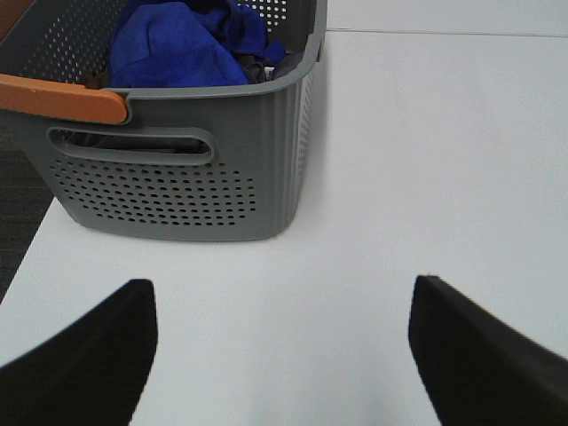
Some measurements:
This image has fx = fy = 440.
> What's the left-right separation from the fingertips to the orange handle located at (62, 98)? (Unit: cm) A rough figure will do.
It comes to 14 cm to the left.
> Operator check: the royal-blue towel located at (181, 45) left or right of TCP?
Pretty sure it's left.
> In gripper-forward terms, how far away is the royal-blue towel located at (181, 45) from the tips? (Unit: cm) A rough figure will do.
Close to 43 cm.
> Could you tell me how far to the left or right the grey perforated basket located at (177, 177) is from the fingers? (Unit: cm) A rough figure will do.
I'd say 8 cm to the left.
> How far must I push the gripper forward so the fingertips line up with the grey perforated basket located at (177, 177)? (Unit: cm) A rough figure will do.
23 cm.
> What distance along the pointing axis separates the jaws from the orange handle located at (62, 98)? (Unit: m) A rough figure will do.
Approx. 0.19 m.
